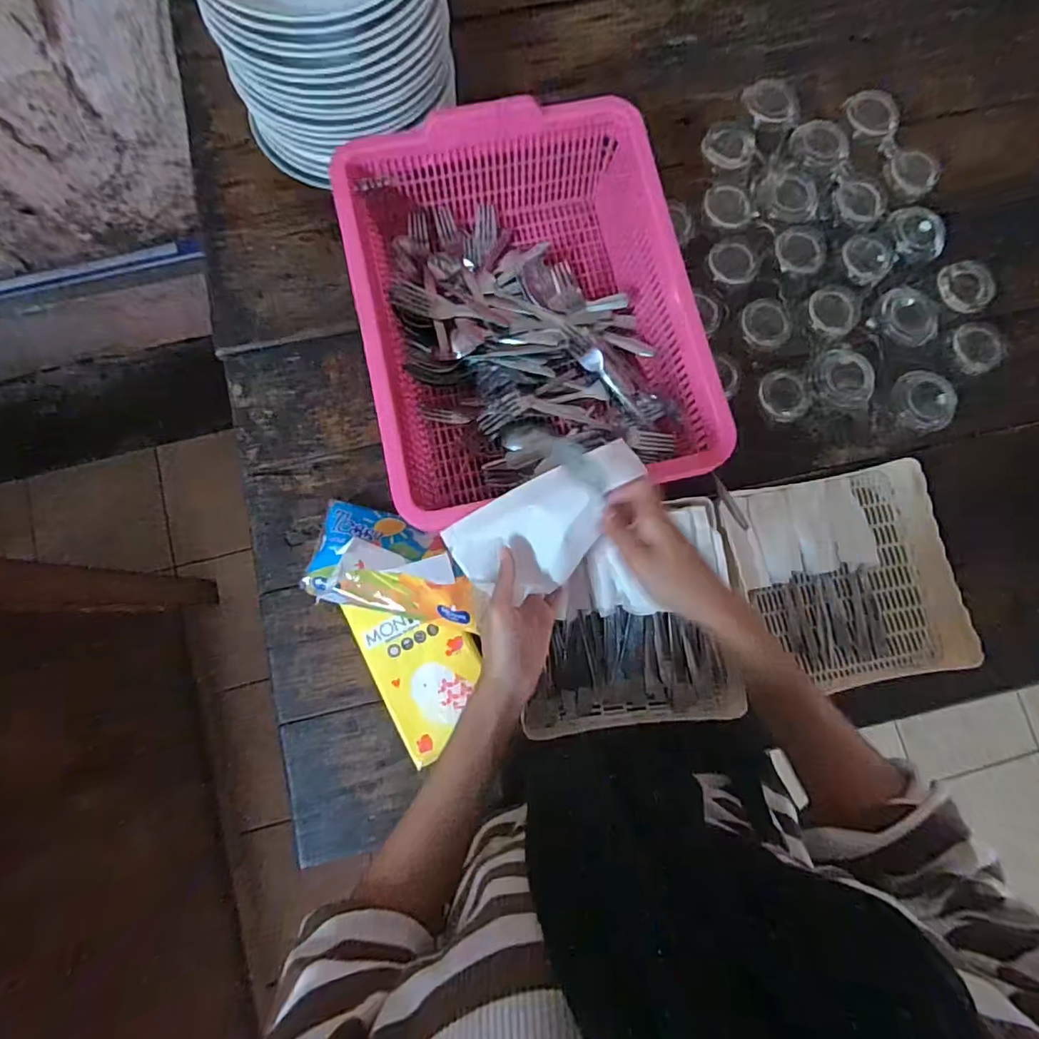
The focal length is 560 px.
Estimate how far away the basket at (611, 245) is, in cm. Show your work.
Edges: (580, 99), (660, 484)
Physical size ≈ 40.7 cm
Size in pixels = sqrt((660 - 580)^2 + (484 - 99)^2) = 393 px
Distance from the camera = focal length * physical size / size in pixels = 560 * 40.7 / 393 = 58.0 cm
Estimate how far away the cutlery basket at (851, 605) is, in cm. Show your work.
Edges: (739, 582), (943, 542)
Physical size ≈ 21.4 cm
Size in pixels = sqrt((943 - 739)^2 + (582 - 542)^2) = 208 px
Distance from the camera = focal length * physical size / size in pixels = 560 * 21.4 / 208 = 57.6 cm
